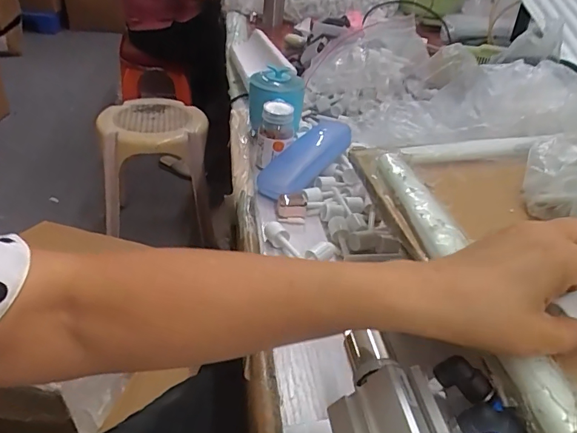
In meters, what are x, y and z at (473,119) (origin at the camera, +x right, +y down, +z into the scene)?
(0.212, -0.111, 0.508)

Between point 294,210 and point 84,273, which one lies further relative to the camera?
point 294,210

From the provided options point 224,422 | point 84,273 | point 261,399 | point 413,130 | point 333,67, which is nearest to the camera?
point 84,273

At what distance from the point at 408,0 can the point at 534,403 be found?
3.741 ft

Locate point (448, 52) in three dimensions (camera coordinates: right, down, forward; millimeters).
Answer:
(235, -241, 650)

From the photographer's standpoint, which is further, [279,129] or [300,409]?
[279,129]

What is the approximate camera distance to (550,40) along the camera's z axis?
59.4 cm

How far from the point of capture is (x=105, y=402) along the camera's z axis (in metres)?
0.829

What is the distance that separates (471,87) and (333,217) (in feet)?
0.784

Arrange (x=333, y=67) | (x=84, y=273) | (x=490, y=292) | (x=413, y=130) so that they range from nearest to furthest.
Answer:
(x=490, y=292) → (x=84, y=273) → (x=413, y=130) → (x=333, y=67)

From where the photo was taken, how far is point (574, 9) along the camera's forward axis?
1.027 metres

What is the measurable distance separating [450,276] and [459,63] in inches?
20.70

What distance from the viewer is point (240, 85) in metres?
0.959

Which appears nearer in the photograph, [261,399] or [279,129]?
[261,399]

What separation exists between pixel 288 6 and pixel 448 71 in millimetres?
1193

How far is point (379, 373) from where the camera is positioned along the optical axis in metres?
0.241

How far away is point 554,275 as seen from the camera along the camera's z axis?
0.213 meters

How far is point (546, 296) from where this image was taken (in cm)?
21.5

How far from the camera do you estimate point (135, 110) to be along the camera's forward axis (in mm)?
1444

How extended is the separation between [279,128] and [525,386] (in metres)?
0.411

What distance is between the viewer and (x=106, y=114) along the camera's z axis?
1.395 metres

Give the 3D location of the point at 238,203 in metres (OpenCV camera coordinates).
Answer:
(-0.058, -0.015, 0.511)

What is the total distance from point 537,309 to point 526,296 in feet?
0.033
